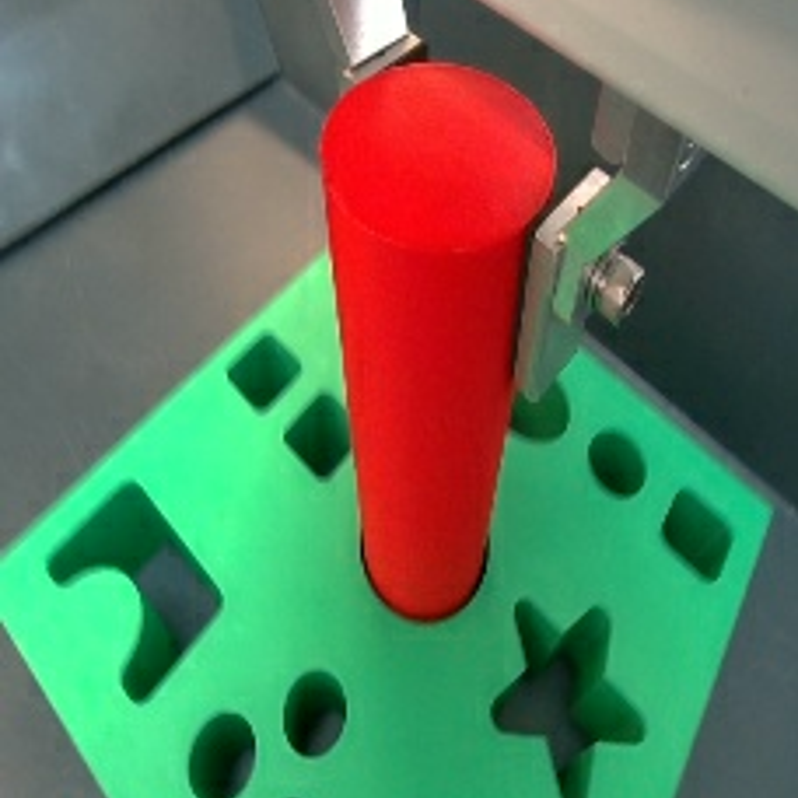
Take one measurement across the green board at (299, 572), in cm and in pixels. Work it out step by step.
Actual size ≈ 25.1 cm
Edges: (74, 489), (698, 719)
Apparent size = sqrt((698 - 74)^2 + (719 - 489)^2) = 665 px
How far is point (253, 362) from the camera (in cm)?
26.4
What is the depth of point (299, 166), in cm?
39.2
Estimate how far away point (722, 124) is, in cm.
6.7
